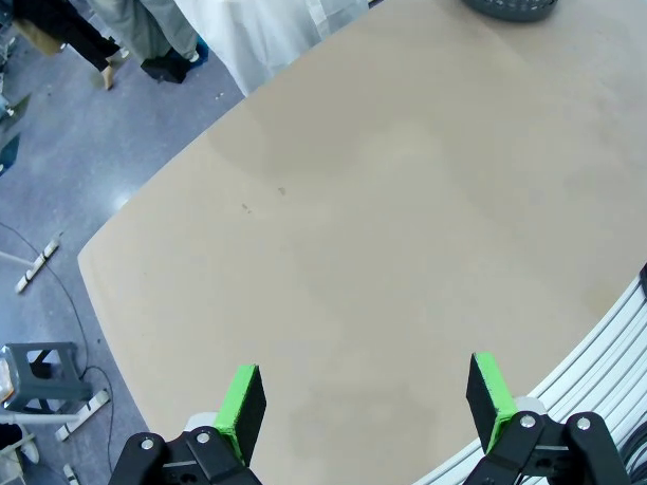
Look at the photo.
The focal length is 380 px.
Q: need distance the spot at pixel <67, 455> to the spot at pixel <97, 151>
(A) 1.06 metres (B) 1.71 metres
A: B
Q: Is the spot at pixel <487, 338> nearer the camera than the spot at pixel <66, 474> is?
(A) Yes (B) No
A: A
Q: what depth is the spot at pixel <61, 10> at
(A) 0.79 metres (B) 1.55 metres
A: B
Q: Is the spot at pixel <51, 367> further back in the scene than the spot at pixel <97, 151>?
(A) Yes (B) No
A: B
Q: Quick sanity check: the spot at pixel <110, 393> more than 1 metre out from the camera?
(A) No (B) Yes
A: B
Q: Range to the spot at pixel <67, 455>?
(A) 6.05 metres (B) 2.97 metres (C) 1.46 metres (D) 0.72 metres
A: C
